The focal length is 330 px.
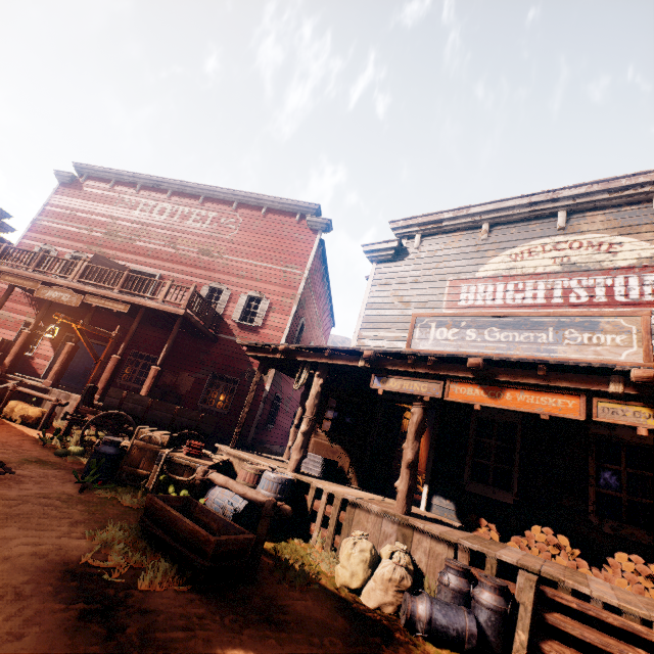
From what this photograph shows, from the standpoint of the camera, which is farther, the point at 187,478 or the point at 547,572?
the point at 187,478

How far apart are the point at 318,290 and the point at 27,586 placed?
17.1 metres

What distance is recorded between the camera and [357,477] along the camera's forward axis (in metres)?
7.86

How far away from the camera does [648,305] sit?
6.34m

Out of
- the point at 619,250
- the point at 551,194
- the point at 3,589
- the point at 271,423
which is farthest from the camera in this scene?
the point at 271,423

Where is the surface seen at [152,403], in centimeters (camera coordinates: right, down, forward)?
(-447, 195, 839)

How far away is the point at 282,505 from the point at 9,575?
2.57 metres

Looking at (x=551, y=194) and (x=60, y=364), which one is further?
(x=60, y=364)

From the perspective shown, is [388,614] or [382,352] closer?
[388,614]

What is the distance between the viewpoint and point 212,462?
6402 millimetres

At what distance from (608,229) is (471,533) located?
7091 millimetres

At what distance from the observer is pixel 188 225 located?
17406 millimetres

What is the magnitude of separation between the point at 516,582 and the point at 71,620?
513 cm

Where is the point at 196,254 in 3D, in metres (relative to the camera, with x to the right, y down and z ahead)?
(-6.64, -3.67, 16.67)

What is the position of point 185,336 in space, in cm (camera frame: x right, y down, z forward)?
(-653, 45, 1508)

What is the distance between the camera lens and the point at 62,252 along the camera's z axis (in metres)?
17.3

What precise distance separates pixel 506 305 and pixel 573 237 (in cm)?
216

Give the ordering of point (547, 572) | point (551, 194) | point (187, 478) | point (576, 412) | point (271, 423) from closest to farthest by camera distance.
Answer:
1. point (547, 572)
2. point (576, 412)
3. point (187, 478)
4. point (551, 194)
5. point (271, 423)

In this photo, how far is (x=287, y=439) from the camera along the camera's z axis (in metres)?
20.3

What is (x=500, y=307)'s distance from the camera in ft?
25.9

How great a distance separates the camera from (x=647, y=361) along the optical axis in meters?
4.43

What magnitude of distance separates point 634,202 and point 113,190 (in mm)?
22731

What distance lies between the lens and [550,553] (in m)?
5.16
